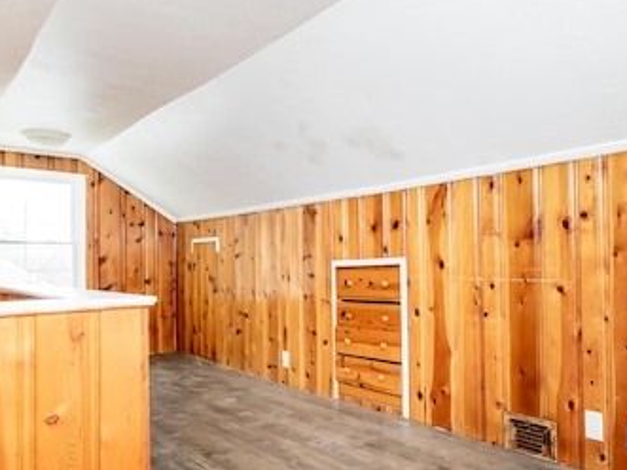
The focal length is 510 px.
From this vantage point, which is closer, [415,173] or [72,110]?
[415,173]

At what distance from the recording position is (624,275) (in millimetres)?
2170

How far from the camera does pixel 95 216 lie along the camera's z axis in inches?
250

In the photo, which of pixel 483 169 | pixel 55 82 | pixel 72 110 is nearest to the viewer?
pixel 483 169

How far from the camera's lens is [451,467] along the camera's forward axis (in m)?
2.48

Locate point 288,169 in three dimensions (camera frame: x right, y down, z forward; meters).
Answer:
(-0.15, -0.49, 4.13)

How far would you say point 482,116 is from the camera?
98.9 inches

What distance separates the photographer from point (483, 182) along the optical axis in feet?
9.61

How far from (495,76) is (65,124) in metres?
3.78

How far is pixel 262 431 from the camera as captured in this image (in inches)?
131

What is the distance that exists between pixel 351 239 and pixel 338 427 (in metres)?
1.42

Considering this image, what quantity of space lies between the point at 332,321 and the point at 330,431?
1.09 metres

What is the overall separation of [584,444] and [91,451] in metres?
2.20

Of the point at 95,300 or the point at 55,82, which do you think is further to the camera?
the point at 55,82

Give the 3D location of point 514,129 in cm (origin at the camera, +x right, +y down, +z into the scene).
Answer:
(101, -53, 247)

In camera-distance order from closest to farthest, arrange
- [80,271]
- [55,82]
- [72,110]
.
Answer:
[55,82], [72,110], [80,271]

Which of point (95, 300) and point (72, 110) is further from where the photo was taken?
point (72, 110)

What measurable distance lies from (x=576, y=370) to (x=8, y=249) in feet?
18.2

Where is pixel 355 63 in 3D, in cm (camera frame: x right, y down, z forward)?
(23, -84, 263)

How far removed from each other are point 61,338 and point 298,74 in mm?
1732

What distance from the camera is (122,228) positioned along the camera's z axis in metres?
6.48

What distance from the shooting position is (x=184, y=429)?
347 centimetres

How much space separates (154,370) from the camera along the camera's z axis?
5477 mm
